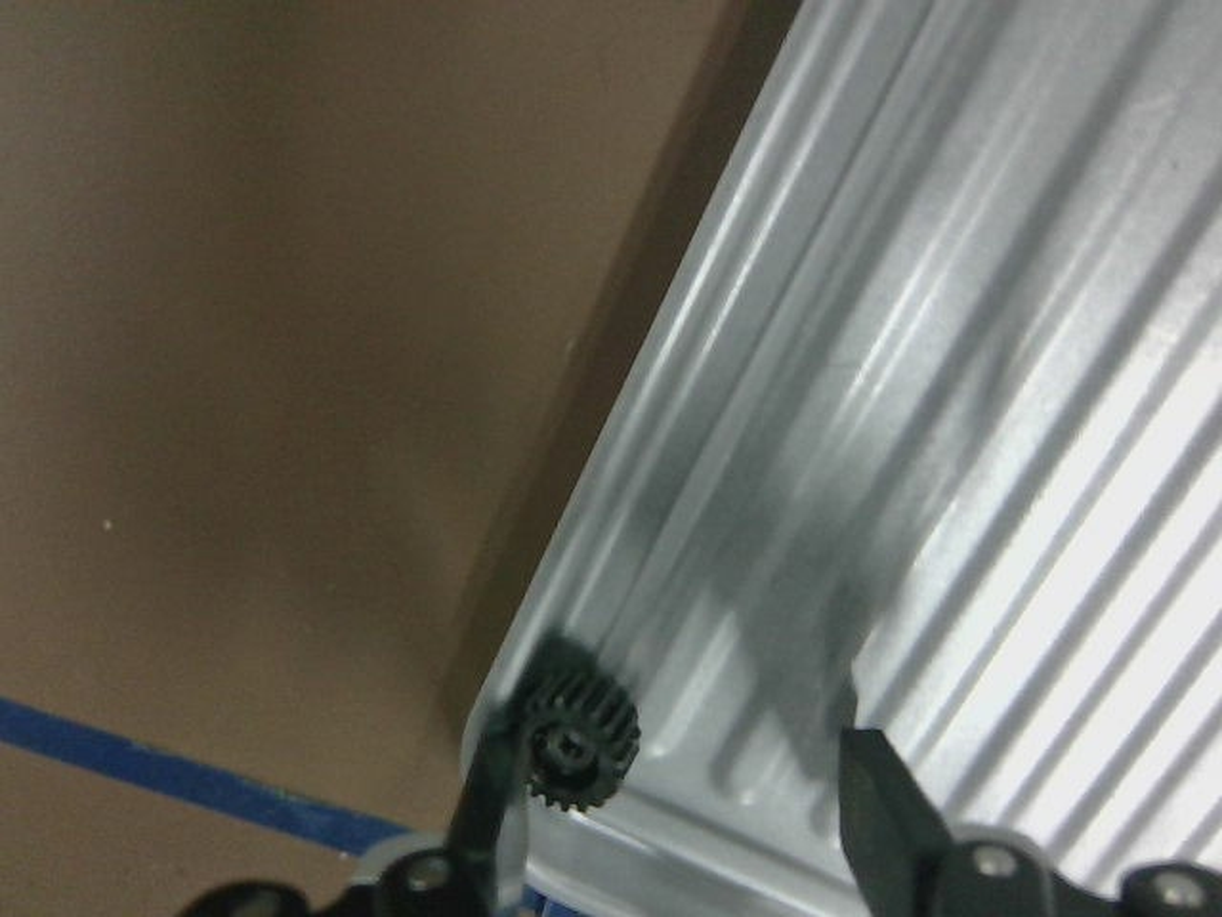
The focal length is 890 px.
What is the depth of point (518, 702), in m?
0.156
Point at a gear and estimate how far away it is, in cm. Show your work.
Location: (579, 717)
Edge pixels: (581, 669), (581, 809)
Apparent size = 809 − 669 = 140 px
Real size ≈ 2.3 cm
Depth = focal length × real size / apparent size = 890 × 2.3 / 140 = 14.6 cm
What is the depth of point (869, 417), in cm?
14.2
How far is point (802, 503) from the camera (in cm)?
14.7
